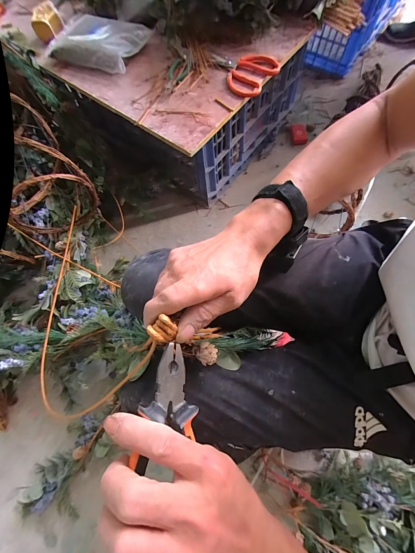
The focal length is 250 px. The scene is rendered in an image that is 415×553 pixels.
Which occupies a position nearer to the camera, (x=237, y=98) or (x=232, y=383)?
(x=232, y=383)

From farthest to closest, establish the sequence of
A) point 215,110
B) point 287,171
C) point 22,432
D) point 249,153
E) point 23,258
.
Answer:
point 249,153 → point 22,432 → point 23,258 → point 215,110 → point 287,171

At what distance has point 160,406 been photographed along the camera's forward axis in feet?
0.693

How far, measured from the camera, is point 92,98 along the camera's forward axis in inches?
22.45

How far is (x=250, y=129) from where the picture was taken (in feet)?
2.943

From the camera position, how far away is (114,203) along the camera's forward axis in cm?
86.7

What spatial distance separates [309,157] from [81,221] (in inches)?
23.47

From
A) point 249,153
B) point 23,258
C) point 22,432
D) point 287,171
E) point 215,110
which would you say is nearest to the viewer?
point 287,171

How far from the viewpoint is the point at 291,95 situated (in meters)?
1.121

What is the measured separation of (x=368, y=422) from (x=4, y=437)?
0.964 meters

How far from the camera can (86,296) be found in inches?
25.25

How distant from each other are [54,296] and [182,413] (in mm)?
533

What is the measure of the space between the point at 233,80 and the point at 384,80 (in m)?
0.974

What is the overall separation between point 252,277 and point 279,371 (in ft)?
0.508

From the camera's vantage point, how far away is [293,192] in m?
0.277

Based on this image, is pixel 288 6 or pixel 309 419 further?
pixel 288 6

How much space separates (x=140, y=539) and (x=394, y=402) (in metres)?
0.326

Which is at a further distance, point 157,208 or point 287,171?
point 157,208

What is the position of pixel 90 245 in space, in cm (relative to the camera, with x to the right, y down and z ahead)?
(-32.3, -8.6, 69.3)

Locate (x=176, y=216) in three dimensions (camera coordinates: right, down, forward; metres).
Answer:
(-0.120, -0.234, 0.974)

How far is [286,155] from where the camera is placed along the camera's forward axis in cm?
103.2

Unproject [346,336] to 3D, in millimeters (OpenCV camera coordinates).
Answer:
(198, 86, 358)

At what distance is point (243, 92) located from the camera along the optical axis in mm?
542
